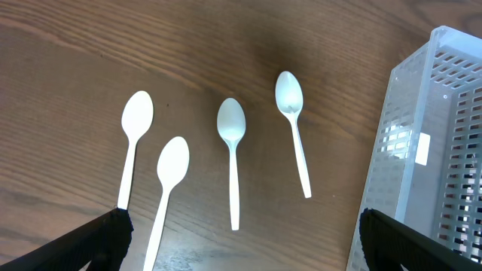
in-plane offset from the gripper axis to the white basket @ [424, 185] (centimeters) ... right by 25.1; down by 13.6
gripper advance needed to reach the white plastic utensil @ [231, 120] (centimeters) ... 22.5
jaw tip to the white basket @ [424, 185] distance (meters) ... 0.348
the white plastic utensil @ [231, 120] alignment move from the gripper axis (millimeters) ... left by 14; down by 51
